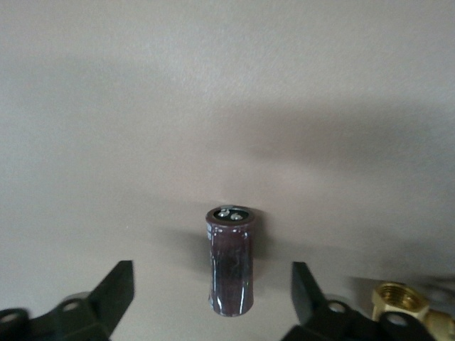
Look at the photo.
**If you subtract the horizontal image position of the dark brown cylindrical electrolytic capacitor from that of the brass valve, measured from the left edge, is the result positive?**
yes

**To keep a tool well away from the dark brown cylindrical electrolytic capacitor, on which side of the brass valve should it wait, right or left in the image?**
right

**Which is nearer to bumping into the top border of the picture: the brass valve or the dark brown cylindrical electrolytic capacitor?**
the dark brown cylindrical electrolytic capacitor

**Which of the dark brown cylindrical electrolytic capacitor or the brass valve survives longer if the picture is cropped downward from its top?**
the brass valve

